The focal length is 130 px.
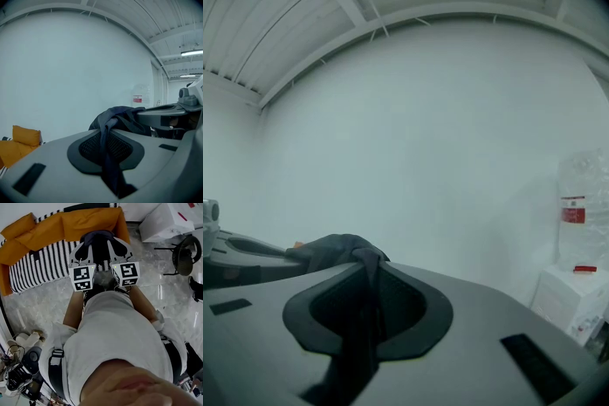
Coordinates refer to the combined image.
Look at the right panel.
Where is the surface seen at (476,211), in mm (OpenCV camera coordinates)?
(333, 43, 619)

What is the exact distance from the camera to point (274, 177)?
0.901 m

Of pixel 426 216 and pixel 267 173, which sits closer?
pixel 426 216

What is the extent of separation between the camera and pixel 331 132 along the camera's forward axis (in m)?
0.775

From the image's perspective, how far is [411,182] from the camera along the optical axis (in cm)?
67.8

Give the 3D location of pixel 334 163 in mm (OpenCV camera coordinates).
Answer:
(-471, -264, 765)

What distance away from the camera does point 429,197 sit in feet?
2.165

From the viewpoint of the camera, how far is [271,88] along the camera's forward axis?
78.5cm

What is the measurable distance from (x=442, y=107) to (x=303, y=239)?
4.328 feet

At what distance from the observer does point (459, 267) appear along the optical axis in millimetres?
626

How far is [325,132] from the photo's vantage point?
2.570ft

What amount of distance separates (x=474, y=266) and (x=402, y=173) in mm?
594

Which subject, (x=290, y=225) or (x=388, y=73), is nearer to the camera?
(x=388, y=73)

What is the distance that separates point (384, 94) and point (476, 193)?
822 mm

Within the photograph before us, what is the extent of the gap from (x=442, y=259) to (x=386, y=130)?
0.764m

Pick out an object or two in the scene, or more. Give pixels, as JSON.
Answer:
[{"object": "dark strap", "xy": [358, 343]}]

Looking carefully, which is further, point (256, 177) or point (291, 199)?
point (256, 177)

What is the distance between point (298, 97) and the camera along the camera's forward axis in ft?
2.813
